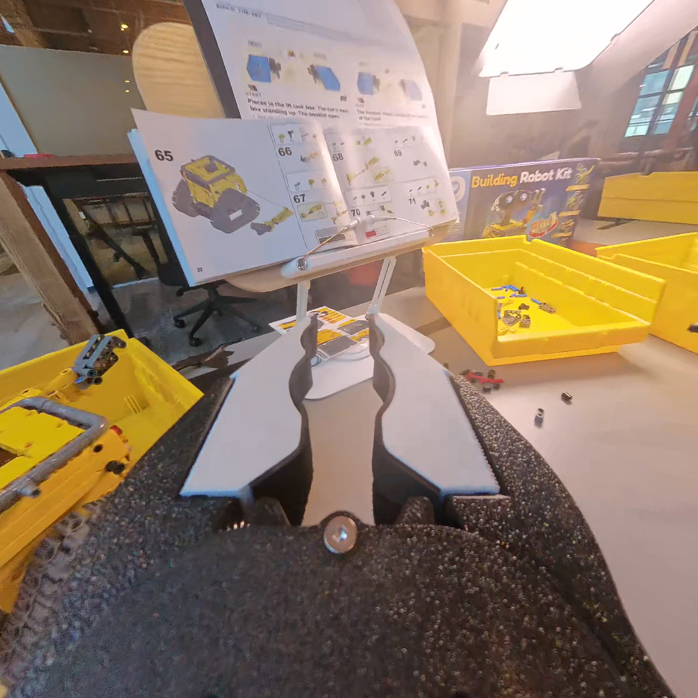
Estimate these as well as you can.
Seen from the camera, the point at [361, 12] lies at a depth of 36 cm.
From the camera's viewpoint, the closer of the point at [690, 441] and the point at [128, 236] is the point at [690, 441].
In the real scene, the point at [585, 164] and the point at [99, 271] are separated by 201 cm, point to point.
